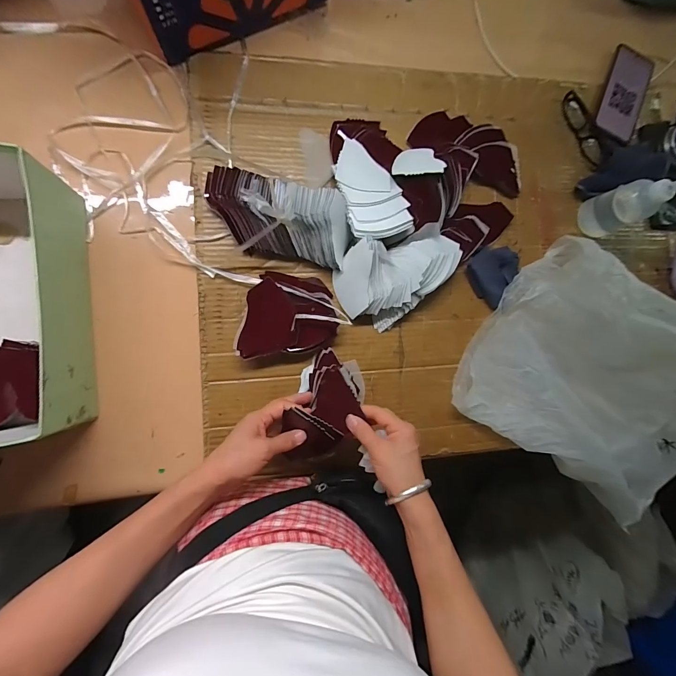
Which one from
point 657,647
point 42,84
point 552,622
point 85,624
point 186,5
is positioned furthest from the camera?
point 657,647

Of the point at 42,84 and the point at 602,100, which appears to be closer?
the point at 42,84

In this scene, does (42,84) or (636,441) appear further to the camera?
(636,441)

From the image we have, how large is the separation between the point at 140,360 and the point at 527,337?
0.57 m

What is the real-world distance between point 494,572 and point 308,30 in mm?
1535

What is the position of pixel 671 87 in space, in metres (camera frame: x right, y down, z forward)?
(0.603, -0.454, 0.623)

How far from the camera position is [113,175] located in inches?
18.29

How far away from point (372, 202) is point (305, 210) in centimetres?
10.1

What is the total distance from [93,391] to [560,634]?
1426mm

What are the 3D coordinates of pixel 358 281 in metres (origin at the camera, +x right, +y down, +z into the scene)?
(0.029, -0.079, 0.483)

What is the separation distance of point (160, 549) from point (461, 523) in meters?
1.21

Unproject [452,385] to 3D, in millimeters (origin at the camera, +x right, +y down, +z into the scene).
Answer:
(177, 73, 536)

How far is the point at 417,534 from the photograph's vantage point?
0.37 meters

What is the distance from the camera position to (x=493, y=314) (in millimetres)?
541

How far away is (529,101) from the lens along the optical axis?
1.894 ft

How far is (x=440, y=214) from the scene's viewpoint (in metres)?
0.50

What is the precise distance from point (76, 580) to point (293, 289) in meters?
0.37

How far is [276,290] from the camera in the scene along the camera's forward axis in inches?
18.21

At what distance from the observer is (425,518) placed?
0.37 m

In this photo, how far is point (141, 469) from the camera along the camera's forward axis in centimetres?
45.6

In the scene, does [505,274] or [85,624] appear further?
[505,274]

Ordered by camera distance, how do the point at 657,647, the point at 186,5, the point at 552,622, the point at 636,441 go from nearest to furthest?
1. the point at 186,5
2. the point at 636,441
3. the point at 552,622
4. the point at 657,647

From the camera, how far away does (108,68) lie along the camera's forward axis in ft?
1.53
